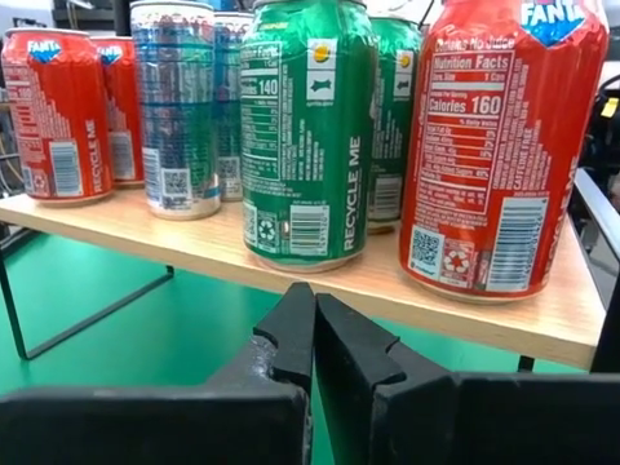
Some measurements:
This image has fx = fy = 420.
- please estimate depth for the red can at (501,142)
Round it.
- 16 cm
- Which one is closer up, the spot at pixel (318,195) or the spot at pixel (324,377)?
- The spot at pixel (324,377)
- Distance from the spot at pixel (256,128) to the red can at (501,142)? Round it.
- 10 cm
